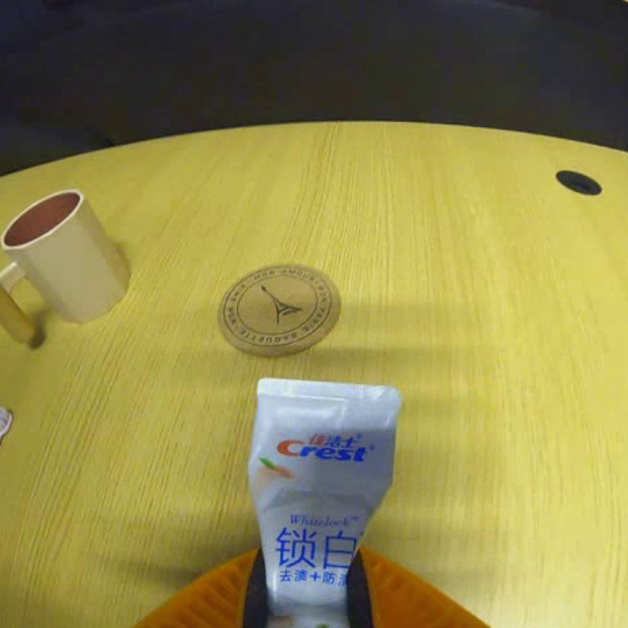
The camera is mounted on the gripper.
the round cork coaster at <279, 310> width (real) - 3.6 inches
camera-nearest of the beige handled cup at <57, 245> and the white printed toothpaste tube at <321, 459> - The white printed toothpaste tube
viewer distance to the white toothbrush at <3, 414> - 11.7 inches
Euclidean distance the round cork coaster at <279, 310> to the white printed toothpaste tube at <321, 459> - 8.5 inches
